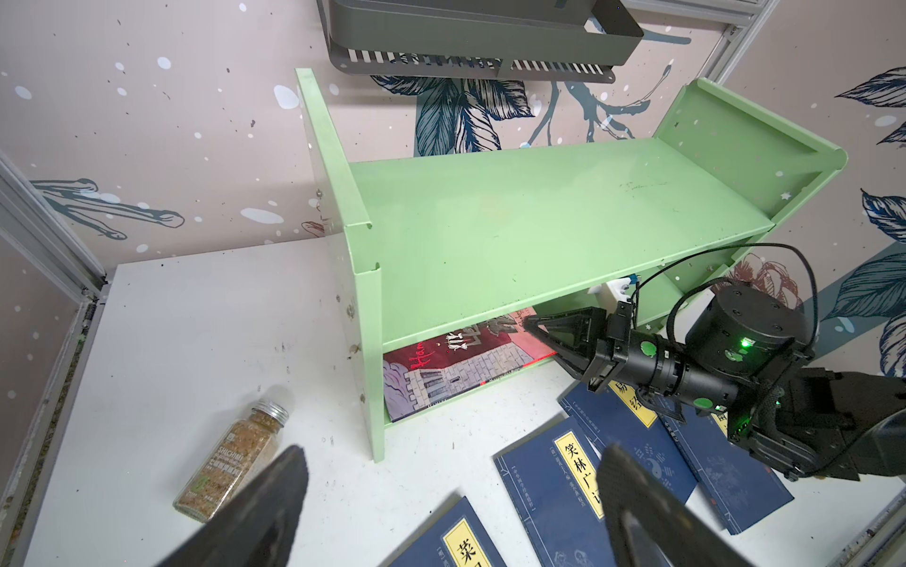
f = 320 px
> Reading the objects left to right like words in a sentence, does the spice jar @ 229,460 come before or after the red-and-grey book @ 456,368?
before
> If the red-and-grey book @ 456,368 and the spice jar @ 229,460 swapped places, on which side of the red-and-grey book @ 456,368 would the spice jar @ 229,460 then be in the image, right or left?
right
